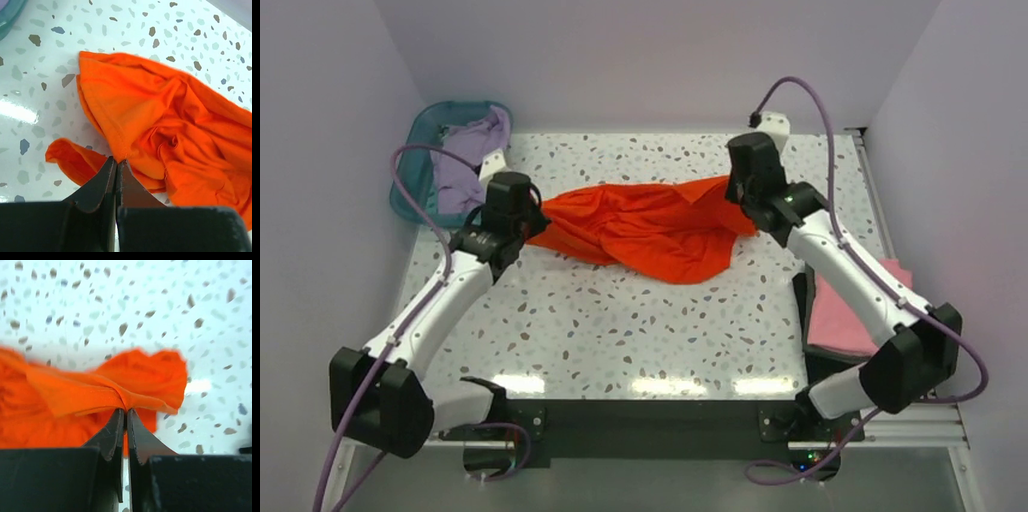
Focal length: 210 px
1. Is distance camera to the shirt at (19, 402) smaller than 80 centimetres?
yep
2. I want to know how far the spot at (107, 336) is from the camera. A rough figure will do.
about 39 centimetres
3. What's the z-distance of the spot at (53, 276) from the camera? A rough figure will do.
about 42 centimetres
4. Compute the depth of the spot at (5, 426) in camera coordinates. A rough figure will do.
about 36 centimetres
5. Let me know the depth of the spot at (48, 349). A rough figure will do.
about 40 centimetres
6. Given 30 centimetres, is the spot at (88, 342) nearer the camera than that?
nope
